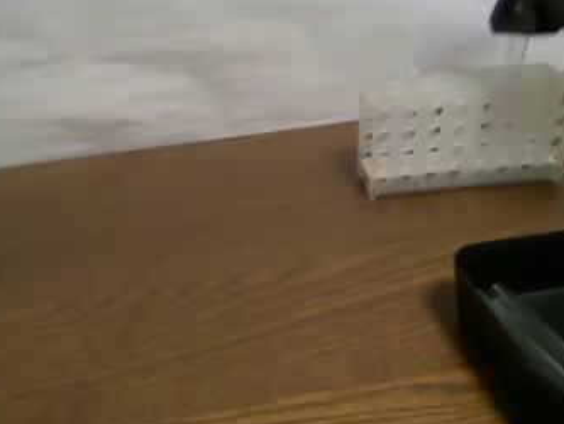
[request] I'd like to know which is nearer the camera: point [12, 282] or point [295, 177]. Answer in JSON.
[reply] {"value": "point [12, 282]"}
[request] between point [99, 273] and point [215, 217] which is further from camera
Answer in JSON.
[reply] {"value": "point [215, 217]"}
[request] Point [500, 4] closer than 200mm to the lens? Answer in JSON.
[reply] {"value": false}
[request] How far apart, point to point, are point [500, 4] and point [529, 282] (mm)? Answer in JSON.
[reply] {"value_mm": 210}
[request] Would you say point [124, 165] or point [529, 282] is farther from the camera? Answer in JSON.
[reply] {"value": "point [124, 165]"}
